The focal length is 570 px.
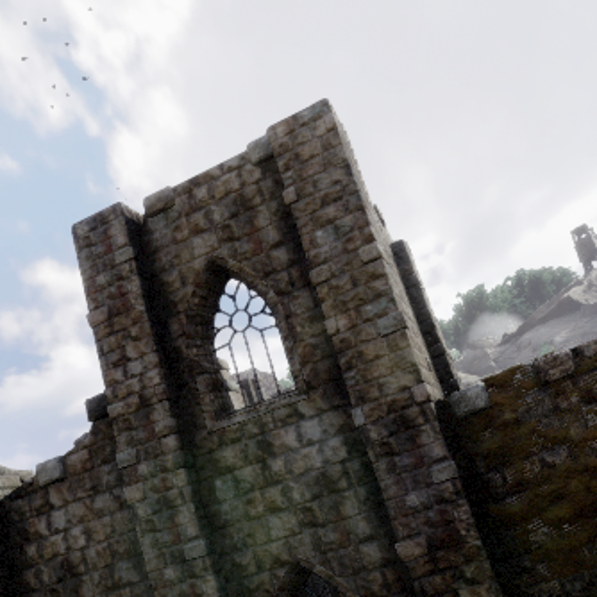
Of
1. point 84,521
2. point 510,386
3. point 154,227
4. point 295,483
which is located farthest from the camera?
point 154,227

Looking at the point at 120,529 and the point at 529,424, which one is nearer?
the point at 529,424

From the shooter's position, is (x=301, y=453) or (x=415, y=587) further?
(x=301, y=453)

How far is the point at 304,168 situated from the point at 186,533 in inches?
276

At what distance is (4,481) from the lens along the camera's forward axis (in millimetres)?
12729

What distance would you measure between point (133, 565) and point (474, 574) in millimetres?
6520

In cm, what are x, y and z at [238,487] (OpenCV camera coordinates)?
(-110, 348, 1030)

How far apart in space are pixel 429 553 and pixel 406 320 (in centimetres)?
399

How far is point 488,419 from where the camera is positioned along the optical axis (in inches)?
354

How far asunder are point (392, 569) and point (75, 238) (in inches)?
364

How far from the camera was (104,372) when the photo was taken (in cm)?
1169

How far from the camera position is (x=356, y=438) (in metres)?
9.75

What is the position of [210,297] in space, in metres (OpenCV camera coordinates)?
(-1.73, 0.04, 11.89)

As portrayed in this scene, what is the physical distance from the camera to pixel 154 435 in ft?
35.6

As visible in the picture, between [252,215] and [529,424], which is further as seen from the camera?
[252,215]

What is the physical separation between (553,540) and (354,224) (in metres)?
6.31

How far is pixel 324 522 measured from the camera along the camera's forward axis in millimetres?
9527

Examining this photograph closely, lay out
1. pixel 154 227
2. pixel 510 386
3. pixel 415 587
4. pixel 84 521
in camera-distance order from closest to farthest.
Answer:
1. pixel 415 587
2. pixel 510 386
3. pixel 84 521
4. pixel 154 227

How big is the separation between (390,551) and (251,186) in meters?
7.39

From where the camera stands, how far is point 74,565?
36.8 ft

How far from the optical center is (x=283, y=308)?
36.0 feet

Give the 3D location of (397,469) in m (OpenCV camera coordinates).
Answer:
(1.64, 2.81, 9.03)

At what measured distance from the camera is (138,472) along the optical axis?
1077cm
